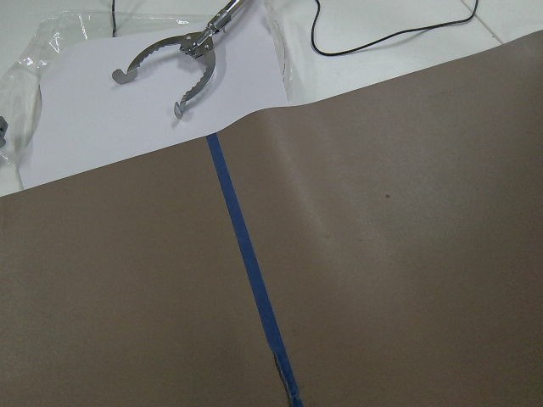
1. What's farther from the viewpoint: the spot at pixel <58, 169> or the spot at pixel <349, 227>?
The spot at pixel <58, 169>
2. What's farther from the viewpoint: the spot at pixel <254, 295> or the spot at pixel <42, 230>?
The spot at pixel <42, 230>
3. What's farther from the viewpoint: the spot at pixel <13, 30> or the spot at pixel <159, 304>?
The spot at pixel <13, 30>
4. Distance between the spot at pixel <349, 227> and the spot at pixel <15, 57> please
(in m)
0.586 m
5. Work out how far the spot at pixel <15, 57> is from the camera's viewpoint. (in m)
0.596 m
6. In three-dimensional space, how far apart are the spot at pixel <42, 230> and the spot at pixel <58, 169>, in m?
0.179 m
